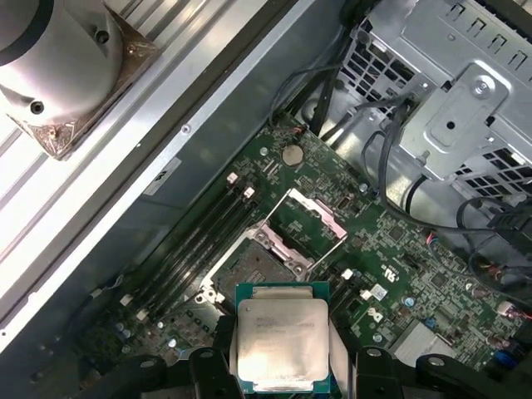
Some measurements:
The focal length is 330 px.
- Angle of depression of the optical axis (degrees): 84
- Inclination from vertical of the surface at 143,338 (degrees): 87
